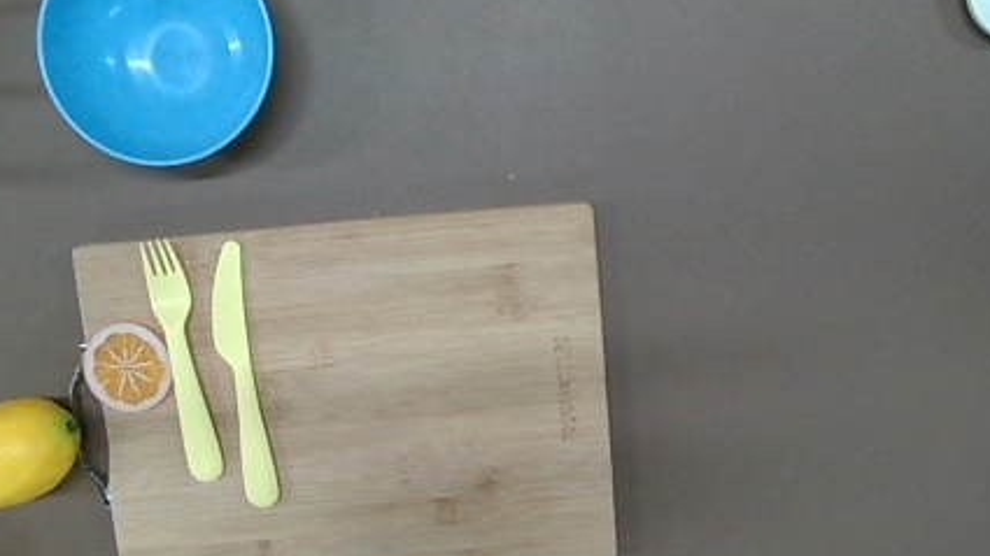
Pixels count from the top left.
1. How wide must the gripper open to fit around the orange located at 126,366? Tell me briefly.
About 2.1 inches.
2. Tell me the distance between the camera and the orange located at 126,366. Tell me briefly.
Close to 22.6 inches.
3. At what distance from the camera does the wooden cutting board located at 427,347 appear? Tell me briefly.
It's about 22.7 inches away.
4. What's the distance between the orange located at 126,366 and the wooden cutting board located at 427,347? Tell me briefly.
Around 7.6 inches, point to point.
